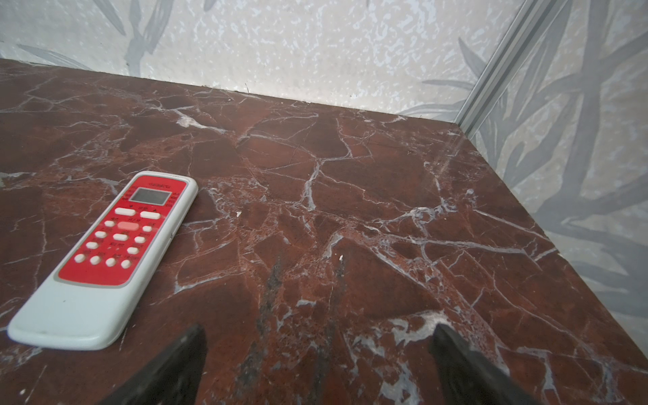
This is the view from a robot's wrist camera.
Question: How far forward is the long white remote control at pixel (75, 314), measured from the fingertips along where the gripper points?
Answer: 3.1 cm

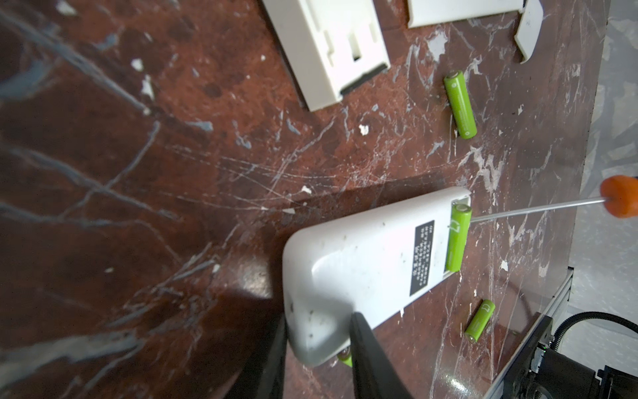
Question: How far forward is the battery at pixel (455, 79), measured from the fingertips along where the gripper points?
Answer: 9.1 cm

